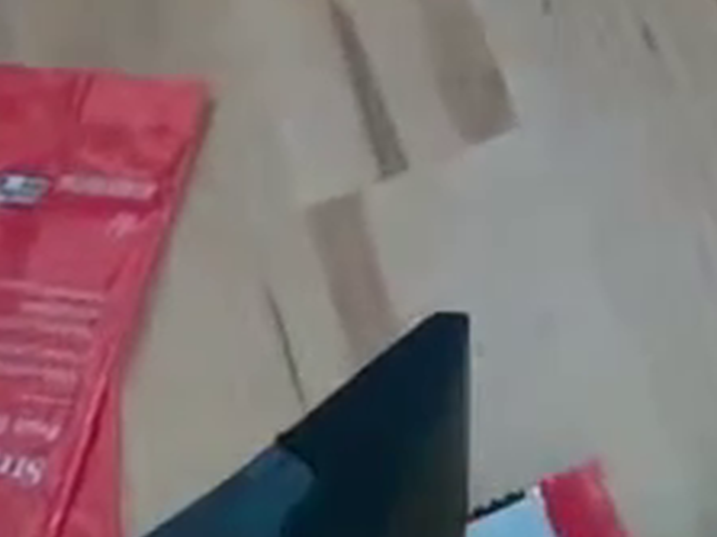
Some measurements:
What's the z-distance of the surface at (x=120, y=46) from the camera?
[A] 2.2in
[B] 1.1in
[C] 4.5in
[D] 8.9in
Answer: [D] 8.9in
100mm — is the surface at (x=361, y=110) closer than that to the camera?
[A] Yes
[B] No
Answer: [B] No
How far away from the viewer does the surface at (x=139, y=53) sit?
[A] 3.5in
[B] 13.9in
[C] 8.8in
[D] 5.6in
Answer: [C] 8.8in
